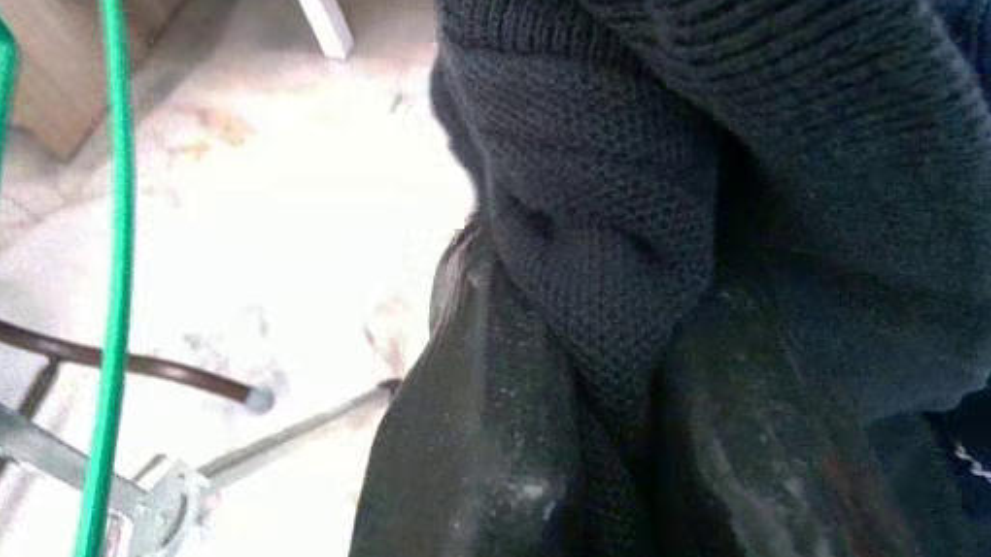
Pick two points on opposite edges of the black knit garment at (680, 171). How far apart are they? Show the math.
True span ~ 4.1 cm
Edges: (491, 225), (975, 89)
Apparent span = sqrt((975 - 491)**2 + (225 - 89)**2) = 503 px
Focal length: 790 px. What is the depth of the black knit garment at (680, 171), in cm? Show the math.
Distance from the camera = focal length * true span / apparent span = 790 * 4.1 / 503 = 6.4 cm
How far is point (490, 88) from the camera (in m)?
0.069
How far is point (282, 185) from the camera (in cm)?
104.7
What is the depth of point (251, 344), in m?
0.898
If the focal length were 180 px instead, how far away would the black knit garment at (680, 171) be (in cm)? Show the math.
Distance from the camera = focal length * true span / apparent span = 180 * 4.1 / 503 = 1.5 cm
